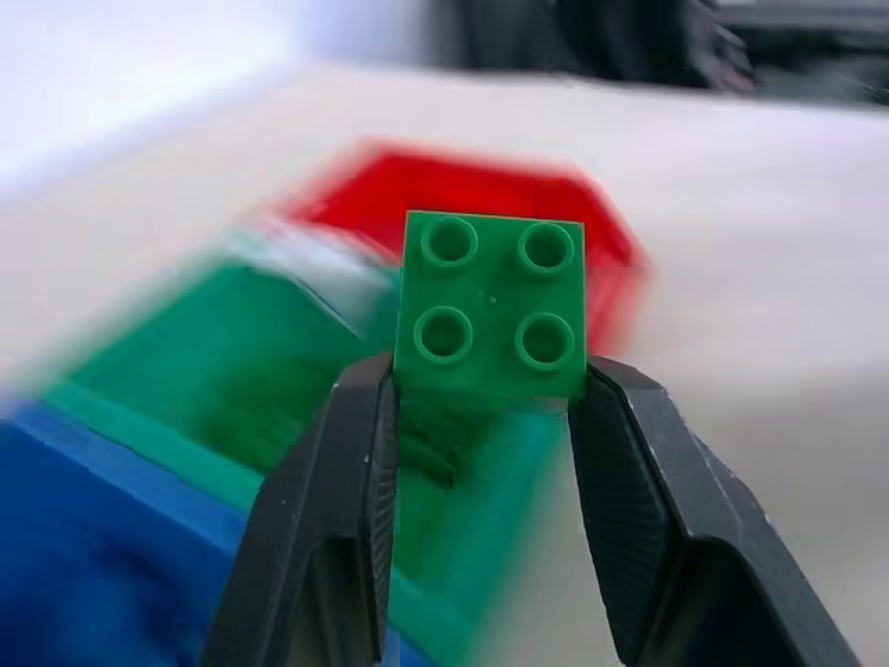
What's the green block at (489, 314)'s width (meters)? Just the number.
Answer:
0.031
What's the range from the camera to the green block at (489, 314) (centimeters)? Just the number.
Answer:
9.3
